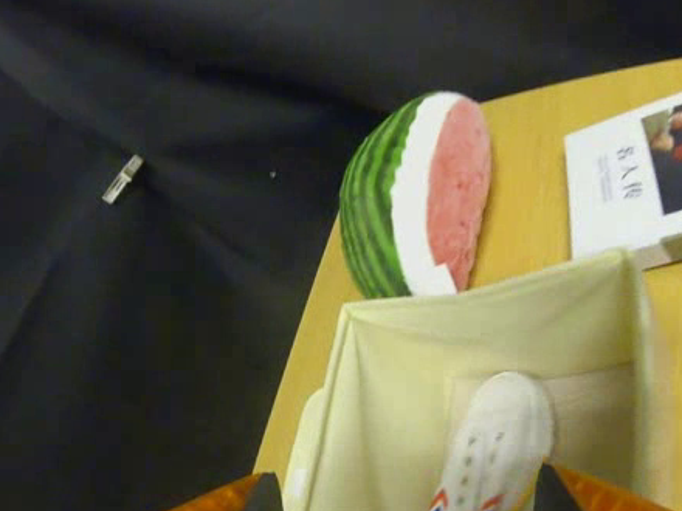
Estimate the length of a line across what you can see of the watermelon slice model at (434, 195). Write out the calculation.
Physical span: about 14.8 cm
Edge pixels: (340, 195), (487, 195)
Apparent span = 487 - 340 = 147 px
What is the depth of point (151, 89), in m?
0.750
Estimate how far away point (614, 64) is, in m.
0.634
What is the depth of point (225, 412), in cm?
93.9
